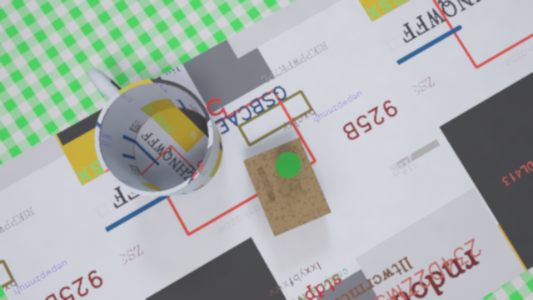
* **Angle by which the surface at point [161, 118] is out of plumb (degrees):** 90
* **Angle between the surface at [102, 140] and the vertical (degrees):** 1
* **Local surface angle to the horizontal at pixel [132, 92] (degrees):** 89
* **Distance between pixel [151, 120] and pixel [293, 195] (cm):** 13.8
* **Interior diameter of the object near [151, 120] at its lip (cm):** 7.3
